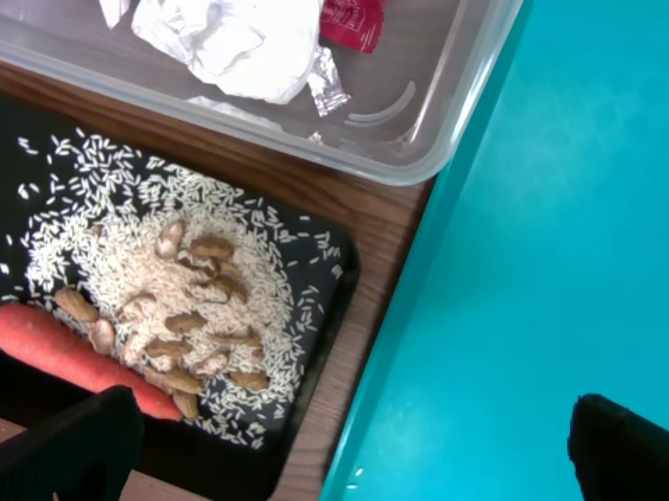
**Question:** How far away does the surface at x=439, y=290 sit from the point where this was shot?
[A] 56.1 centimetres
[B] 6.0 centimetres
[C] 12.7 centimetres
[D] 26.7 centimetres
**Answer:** D

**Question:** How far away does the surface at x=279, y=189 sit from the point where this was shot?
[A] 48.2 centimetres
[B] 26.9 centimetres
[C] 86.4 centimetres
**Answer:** B

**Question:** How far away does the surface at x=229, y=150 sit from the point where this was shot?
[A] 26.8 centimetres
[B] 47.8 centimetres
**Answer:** A

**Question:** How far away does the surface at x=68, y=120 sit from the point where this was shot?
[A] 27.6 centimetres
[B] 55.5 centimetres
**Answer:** A

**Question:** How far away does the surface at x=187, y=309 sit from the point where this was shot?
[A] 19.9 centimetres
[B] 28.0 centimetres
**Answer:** B

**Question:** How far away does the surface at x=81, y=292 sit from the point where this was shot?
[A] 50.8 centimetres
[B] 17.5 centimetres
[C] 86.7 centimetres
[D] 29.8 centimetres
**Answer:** D

